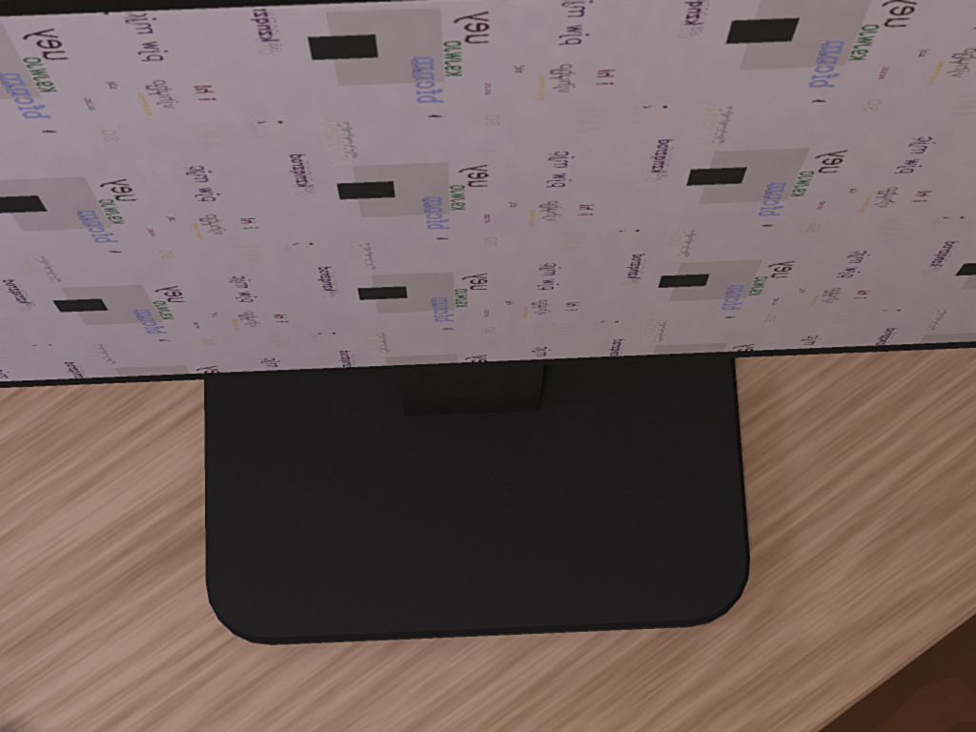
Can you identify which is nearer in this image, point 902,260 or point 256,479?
point 902,260

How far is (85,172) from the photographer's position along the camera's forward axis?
534mm

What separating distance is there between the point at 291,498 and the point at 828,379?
22.9 centimetres

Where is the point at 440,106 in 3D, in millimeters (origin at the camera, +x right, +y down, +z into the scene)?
(-11, -63, 501)

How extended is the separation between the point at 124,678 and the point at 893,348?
0.332 m

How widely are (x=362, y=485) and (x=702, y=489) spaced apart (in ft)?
0.454

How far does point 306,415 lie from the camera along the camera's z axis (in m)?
0.848

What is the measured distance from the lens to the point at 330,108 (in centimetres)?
49.9

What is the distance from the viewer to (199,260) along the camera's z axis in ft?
1.994

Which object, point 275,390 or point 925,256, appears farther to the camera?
point 275,390

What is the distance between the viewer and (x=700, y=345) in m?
0.723

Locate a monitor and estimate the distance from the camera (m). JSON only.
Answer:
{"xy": [477, 254], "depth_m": 0.613}

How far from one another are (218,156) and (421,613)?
339 mm

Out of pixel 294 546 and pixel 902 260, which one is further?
pixel 294 546

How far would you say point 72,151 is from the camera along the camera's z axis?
1.702 feet

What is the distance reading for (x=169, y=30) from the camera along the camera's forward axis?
452 millimetres

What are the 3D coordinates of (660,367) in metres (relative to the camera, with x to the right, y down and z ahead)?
(0.071, 0.001, 0.854)

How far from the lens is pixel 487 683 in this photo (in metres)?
0.830
